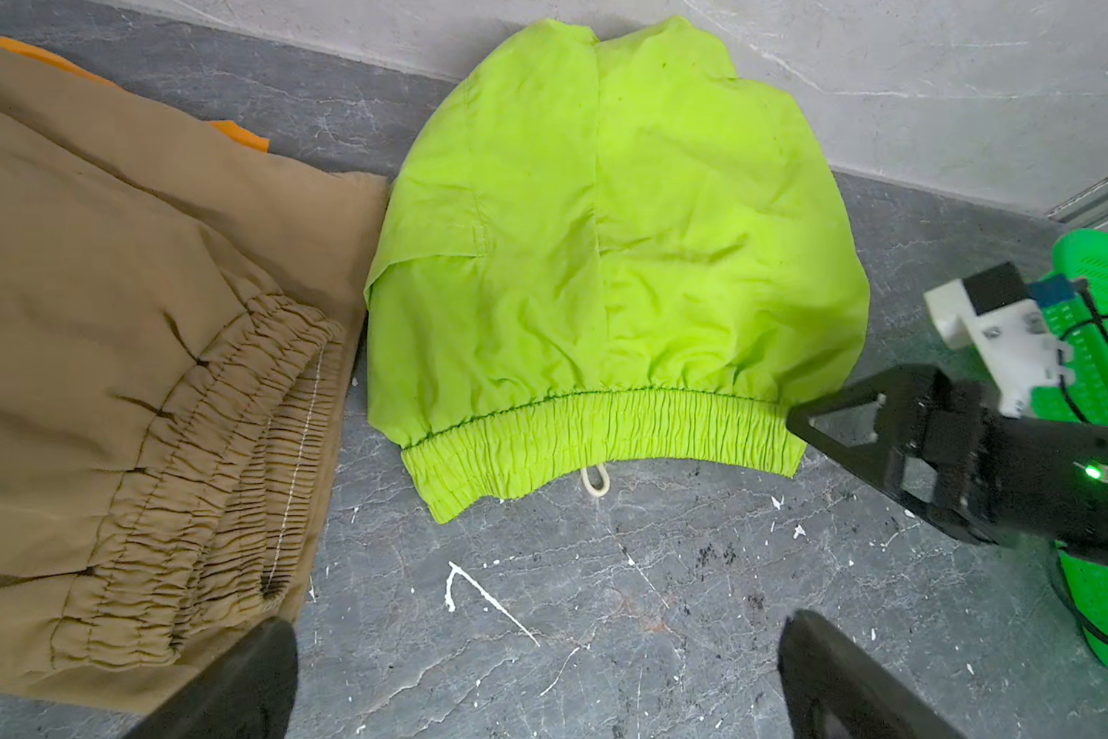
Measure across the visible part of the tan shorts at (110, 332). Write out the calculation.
True size: about 29.7 cm
Edge pixels: (110, 86), (110, 709)
Apparent size = 709 - 86 = 623 px
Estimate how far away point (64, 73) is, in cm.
27.5
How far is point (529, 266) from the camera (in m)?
0.302
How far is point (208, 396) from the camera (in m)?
0.226
